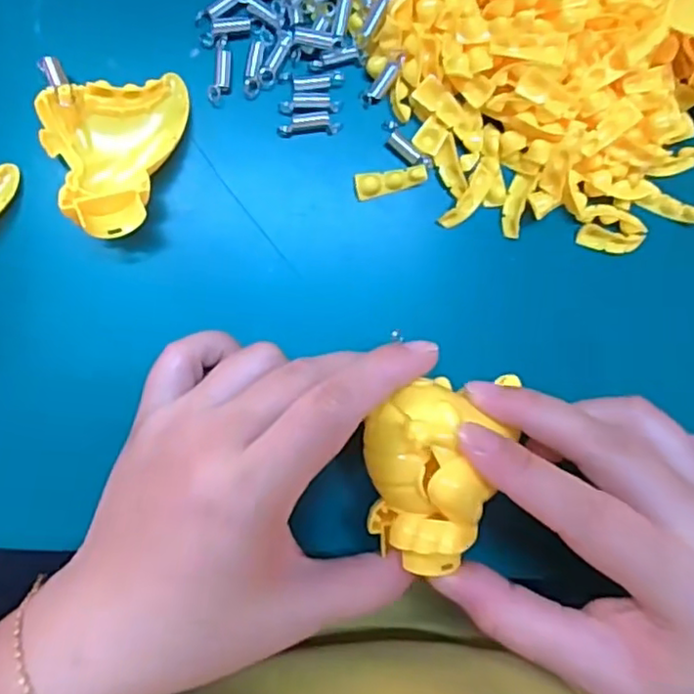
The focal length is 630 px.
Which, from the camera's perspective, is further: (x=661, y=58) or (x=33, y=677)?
(x=661, y=58)

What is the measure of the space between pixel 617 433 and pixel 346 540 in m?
0.116

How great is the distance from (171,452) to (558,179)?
18.9 centimetres

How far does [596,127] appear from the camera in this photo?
0.254m

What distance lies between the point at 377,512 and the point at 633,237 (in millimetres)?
163

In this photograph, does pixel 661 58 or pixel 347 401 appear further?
pixel 661 58

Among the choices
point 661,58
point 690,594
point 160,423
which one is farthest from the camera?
point 661,58

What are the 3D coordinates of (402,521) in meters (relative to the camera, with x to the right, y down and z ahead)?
(0.019, 0.062, 0.238)

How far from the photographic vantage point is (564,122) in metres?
0.256

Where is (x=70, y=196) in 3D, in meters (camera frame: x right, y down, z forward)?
(-0.099, -0.054, 0.215)

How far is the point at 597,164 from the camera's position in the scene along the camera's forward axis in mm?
269

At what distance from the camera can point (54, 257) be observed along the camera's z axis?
26.1 centimetres

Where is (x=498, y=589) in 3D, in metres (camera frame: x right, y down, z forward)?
(0.053, 0.085, 0.239)

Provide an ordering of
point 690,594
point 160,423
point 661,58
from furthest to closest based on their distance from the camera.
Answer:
point 661,58 > point 160,423 > point 690,594

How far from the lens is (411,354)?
23.0cm

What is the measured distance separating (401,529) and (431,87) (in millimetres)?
175

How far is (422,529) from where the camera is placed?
0.233 metres

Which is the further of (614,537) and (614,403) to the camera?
(614,403)

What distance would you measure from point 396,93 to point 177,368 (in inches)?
5.78

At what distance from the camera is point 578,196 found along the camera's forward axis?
0.273 metres

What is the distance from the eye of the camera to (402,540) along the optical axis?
0.235 meters

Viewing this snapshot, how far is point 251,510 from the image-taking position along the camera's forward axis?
20.7 centimetres

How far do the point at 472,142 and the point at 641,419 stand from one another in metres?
0.127
